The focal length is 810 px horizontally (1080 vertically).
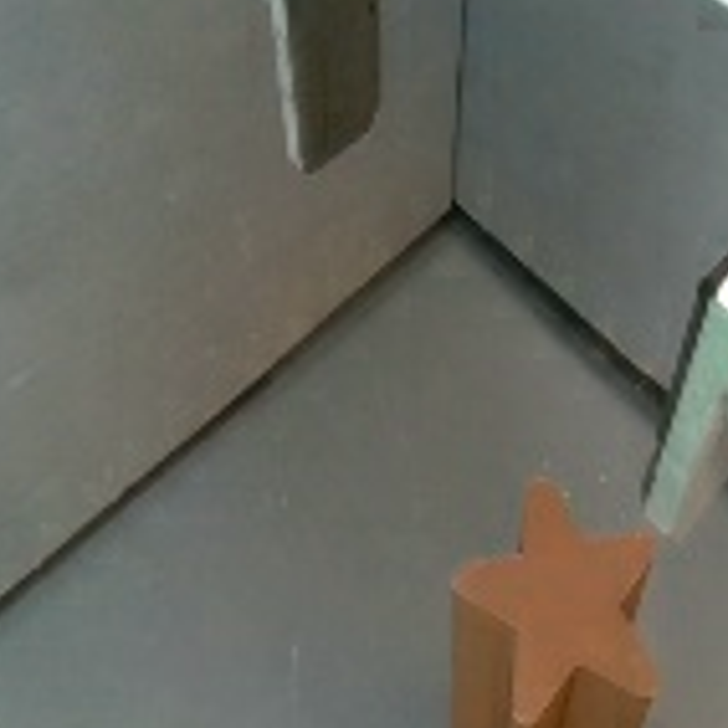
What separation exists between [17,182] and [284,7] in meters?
0.226

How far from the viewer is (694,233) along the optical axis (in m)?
0.334

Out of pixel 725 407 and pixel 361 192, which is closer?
pixel 725 407

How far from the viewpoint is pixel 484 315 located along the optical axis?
1.256 ft

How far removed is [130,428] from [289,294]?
8.3cm

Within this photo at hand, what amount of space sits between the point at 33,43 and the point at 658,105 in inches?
9.81

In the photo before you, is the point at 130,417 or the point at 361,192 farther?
the point at 361,192

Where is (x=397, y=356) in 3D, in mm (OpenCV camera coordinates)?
(16, -2, 374)

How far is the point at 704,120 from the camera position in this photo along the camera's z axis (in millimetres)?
321

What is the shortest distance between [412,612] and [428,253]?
0.494 feet

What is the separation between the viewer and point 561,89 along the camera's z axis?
359 mm

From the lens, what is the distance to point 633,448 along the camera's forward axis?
0.339 metres

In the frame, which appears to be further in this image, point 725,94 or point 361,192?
point 361,192

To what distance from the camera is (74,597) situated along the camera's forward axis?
323 millimetres

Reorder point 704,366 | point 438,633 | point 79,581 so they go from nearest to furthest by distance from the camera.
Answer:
point 704,366 → point 438,633 → point 79,581

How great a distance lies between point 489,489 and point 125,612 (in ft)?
0.493

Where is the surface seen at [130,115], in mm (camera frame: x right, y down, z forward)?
(-93, -75, 340)

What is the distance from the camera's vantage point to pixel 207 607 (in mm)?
316

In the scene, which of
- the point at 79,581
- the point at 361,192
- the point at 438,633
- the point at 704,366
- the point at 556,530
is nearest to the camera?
the point at 704,366

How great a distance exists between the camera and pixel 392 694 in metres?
0.292

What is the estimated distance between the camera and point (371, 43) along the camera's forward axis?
145mm

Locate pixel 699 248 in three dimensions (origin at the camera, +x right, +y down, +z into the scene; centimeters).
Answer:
(14.3, -3.7, 33.4)

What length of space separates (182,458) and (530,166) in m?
0.188
